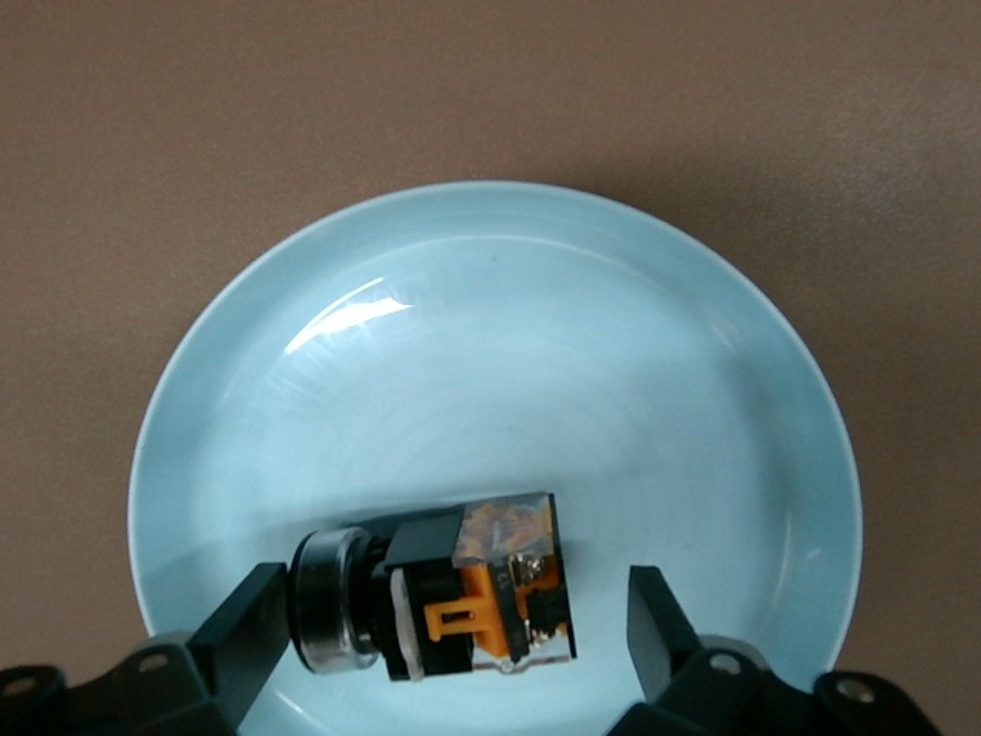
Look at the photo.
Operator: Figure out whether the pale blue plate located at column 505, row 338 lies left or right of the hand.
Robot: Hmm, right.
Operator: My fingers need to get to the orange switch located at column 475, row 592. Left or right, up or down, forward or back, by how much each, in metres?
Robot: Roughly 0.006 meters right, 0.016 meters up and 0.029 meters back.
Operator: What's the vertical misalignment between the gripper heading and the pale blue plate located at column 505, row 338, seen in the wrist cam, in metres?
Robot: 0.072 meters up.
